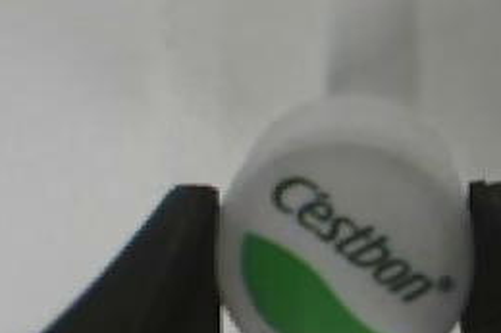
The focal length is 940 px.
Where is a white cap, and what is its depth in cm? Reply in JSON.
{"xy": [343, 235], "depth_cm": 10.5}
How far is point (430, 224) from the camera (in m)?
0.105
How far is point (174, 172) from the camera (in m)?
0.152
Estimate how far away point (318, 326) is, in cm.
10.8
